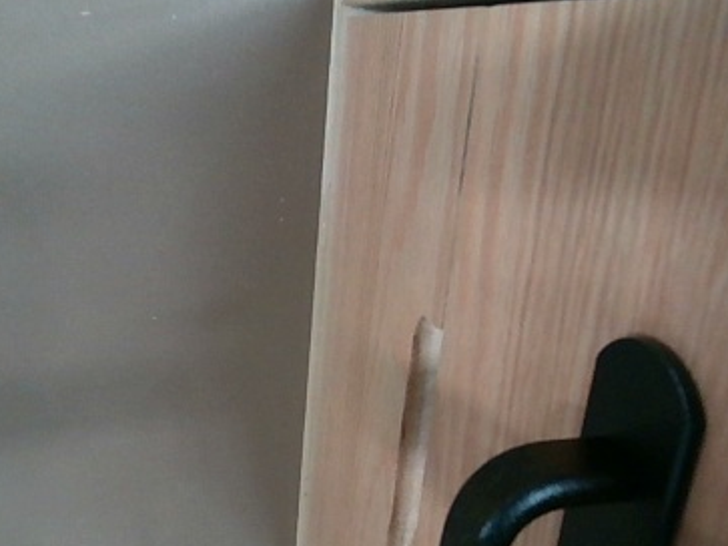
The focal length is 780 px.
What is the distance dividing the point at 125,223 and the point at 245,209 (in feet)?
0.187

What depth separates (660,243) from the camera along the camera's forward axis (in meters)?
0.139

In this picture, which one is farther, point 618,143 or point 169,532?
point 169,532

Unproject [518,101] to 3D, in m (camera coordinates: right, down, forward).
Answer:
(0.036, -0.040, 0.192)

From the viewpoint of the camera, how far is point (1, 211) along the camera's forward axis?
1.133 feet

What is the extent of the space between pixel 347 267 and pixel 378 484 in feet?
0.318

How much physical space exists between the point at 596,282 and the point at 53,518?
34.0 cm

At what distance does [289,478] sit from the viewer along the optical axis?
16.71 inches

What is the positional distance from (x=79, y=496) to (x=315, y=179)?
20.6 centimetres

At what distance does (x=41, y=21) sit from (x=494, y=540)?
29.6 cm

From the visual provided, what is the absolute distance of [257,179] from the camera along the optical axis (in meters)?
0.374

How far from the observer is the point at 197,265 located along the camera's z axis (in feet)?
1.237

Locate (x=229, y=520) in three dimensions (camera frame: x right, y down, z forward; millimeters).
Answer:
(-75, 139, 421)

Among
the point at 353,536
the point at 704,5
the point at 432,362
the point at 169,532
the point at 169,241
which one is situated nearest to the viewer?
the point at 704,5

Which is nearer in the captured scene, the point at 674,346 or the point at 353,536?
the point at 674,346

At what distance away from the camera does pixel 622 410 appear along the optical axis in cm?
14.3

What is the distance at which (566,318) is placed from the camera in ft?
0.551

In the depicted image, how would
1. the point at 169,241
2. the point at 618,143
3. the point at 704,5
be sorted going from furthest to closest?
the point at 169,241 → the point at 618,143 → the point at 704,5

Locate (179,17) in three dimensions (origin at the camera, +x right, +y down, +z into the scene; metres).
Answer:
(-0.081, -0.111, 0.346)

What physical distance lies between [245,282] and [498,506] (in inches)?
10.55

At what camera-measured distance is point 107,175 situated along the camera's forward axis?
1.163ft

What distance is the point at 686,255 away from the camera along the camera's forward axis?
13.3 cm

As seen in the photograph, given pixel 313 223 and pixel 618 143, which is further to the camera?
pixel 313 223
